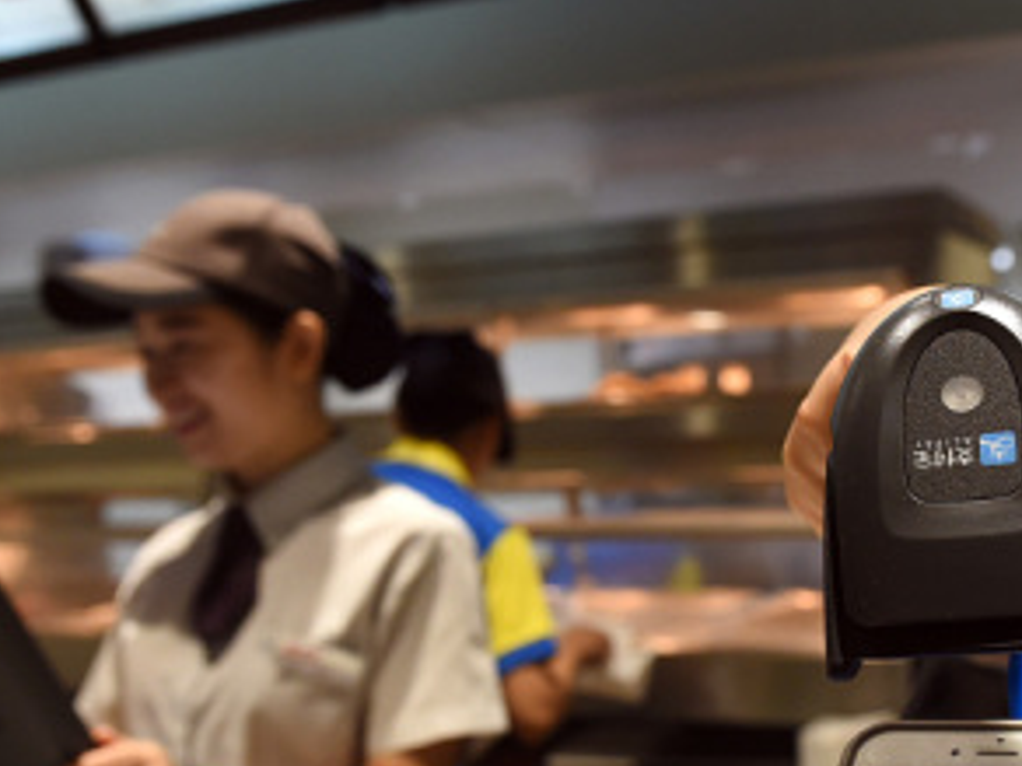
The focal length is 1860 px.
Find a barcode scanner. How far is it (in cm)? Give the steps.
Position in the image: (971, 491)
Edge pixels: (964, 288), (978, 648)
Apparent span = √((978 - 964)² + (648 - 288)²) = 360 px
Real span ≈ 10.1 cm
Distance = focal length · real span / apparent span = 1860 · 10.1 / 360 = 52.2 cm
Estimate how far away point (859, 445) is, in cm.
53.3
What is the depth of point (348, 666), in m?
1.27
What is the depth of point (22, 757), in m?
0.98
